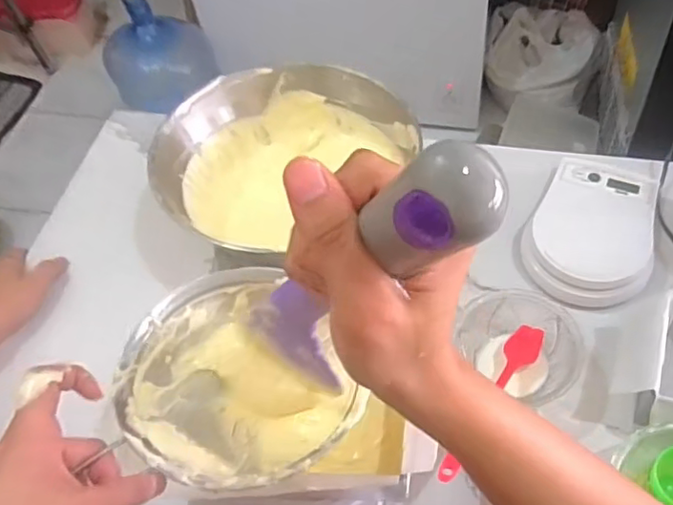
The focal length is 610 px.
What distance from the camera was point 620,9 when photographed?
1.705 meters

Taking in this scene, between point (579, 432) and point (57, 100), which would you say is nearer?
point (579, 432)

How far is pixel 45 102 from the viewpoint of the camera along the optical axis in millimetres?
2238

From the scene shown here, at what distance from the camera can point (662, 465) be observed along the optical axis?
1.561ft

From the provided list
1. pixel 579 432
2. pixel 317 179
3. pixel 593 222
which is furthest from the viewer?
pixel 593 222

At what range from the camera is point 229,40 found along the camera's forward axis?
1.843 m

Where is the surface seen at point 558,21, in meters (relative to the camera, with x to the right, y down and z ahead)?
(0.700, -0.714, 1.885)

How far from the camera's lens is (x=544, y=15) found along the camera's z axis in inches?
75.24

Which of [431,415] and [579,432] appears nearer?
[431,415]

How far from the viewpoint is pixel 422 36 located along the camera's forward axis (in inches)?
67.37

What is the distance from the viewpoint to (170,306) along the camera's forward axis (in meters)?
0.438

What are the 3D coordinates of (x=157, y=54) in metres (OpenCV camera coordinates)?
(-0.404, -0.462, 1.666)

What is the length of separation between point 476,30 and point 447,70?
134mm

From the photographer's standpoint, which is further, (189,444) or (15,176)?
(15,176)

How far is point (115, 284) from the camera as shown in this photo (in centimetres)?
73.5

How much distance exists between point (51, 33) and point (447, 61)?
1.279m

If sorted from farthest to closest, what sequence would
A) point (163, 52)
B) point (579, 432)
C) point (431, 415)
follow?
point (163, 52)
point (579, 432)
point (431, 415)

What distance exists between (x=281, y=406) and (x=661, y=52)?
1.265 m

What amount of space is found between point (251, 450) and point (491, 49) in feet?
5.983

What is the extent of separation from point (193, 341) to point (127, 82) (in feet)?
4.417

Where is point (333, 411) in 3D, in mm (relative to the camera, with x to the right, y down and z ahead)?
(0, 107, 403)

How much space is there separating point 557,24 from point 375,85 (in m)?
1.459

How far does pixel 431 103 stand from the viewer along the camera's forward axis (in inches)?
71.68
